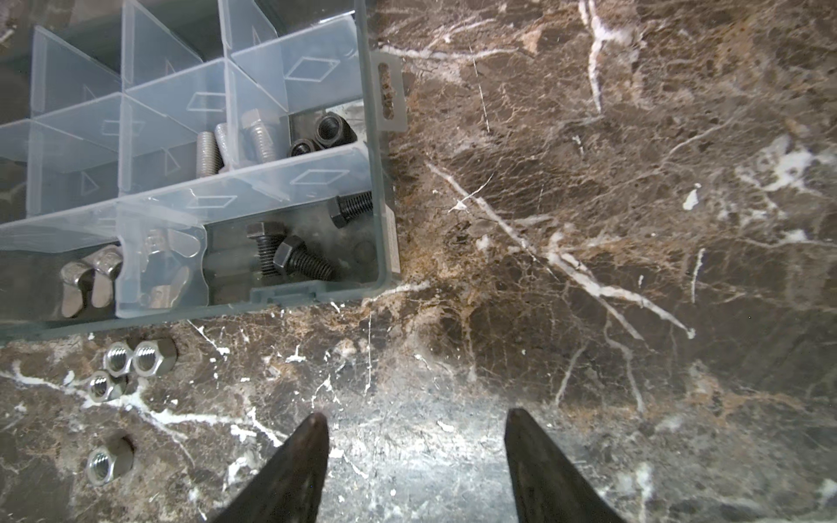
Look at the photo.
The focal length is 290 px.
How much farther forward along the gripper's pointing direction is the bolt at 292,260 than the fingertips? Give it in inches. Around 3.9 in
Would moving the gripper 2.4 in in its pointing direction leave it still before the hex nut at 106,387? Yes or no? Yes
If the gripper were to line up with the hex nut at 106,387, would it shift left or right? Left
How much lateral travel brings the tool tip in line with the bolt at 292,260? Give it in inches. 3.0 in left
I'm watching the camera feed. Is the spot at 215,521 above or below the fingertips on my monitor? Below
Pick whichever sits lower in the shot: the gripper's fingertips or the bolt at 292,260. The gripper's fingertips
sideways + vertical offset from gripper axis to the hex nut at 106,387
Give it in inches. 9.2 in left and 3.7 in down
